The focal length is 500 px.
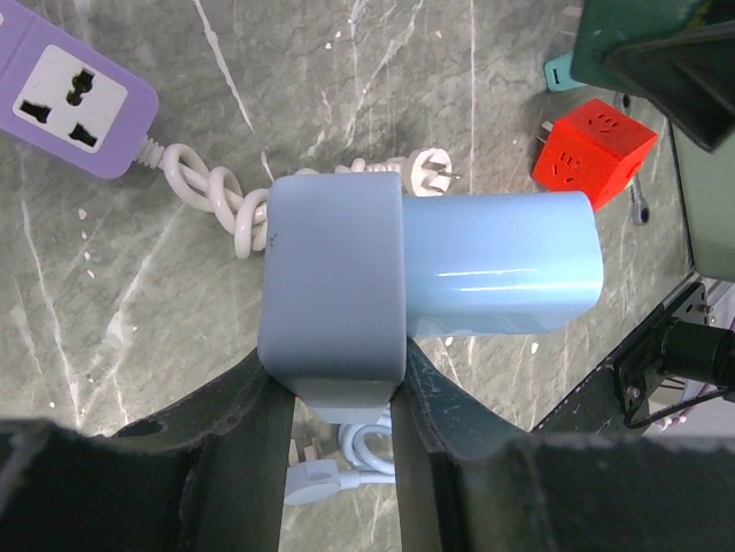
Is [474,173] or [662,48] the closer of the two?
[662,48]

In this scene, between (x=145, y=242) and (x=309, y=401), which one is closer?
(x=309, y=401)

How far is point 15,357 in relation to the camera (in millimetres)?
233

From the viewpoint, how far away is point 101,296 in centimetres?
25.1

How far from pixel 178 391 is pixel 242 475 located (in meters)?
0.23

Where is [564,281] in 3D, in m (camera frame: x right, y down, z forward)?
(0.040, 0.001, 0.102)

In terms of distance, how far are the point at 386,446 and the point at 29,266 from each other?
251 mm

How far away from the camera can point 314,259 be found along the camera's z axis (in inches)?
3.64

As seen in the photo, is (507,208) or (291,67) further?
(291,67)

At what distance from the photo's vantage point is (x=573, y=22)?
436mm

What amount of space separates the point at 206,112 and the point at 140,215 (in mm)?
67

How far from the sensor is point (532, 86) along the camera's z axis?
0.41 m

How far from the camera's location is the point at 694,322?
23.51 inches

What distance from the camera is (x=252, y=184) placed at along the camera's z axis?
28.9 cm

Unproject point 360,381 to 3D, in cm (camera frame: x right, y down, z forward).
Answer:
(-0.1, 2.0, 9.3)

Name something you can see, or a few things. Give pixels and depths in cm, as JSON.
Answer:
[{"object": "grey-blue block", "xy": [334, 288], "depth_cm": 9.1}, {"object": "light-blue plug", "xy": [501, 265], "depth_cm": 10.1}]

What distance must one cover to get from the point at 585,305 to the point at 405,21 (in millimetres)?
295

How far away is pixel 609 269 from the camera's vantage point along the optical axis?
50.3 centimetres
